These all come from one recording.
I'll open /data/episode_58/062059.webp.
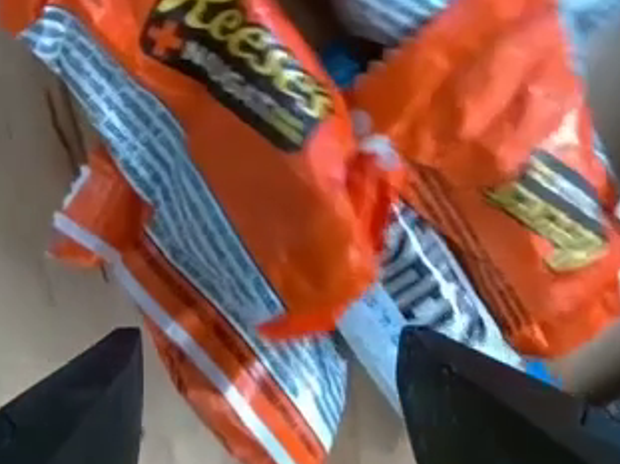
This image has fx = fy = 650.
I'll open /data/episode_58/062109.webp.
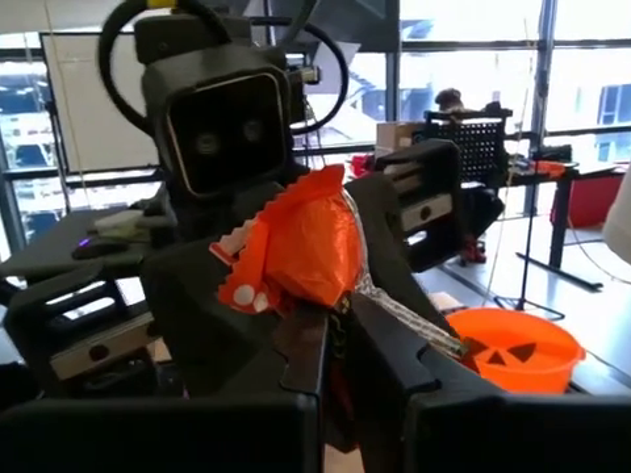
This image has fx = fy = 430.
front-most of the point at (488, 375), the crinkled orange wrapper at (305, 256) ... The crinkled orange wrapper at (305, 256)
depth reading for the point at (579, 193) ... 3.547 m
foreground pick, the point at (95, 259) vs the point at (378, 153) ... The point at (95, 259)
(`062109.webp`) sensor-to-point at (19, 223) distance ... 3.112 m
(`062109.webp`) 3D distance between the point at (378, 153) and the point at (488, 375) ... 2.398 m
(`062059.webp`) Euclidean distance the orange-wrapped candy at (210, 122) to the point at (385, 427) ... 0.095 m
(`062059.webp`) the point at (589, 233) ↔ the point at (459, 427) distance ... 0.061 m
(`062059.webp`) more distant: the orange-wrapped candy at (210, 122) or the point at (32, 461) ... The orange-wrapped candy at (210, 122)
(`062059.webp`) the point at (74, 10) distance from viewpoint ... 0.092 m
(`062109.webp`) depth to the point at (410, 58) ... 3.533 m
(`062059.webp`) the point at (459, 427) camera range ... 0.087 m
